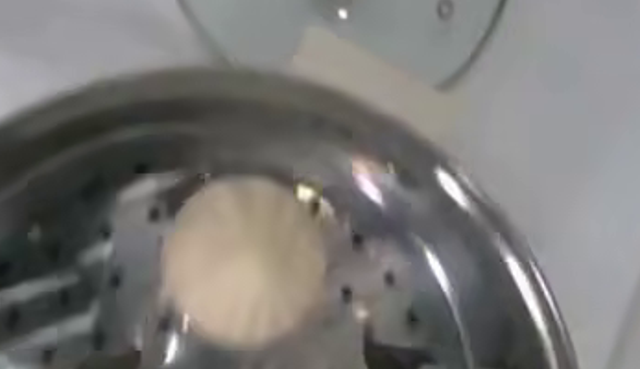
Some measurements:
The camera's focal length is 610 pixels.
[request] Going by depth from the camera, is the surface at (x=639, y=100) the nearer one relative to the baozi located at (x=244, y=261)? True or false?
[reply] false
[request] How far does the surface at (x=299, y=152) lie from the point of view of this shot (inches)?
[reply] 11.0 in
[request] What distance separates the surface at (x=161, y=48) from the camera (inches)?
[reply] 17.6 in
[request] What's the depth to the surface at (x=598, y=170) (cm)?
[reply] 54.5 cm
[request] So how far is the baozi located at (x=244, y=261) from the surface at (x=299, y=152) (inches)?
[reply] 2.2 in
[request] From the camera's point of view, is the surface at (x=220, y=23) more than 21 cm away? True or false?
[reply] true
